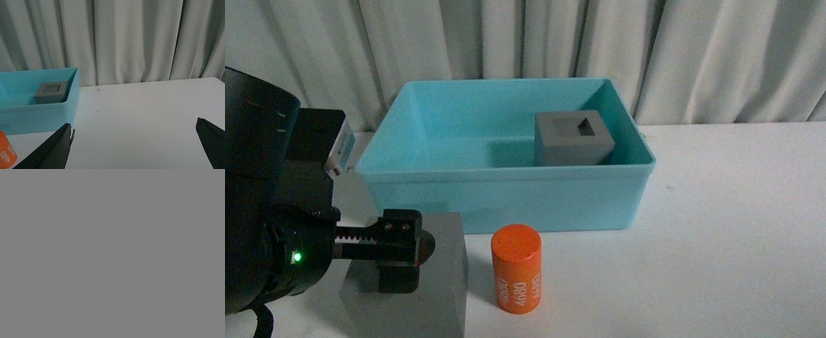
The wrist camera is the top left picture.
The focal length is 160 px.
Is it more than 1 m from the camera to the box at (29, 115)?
No

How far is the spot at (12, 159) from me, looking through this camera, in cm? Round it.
36

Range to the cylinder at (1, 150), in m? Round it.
0.34

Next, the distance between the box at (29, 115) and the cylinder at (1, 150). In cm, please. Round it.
10

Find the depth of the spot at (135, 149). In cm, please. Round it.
40

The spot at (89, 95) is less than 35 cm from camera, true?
No

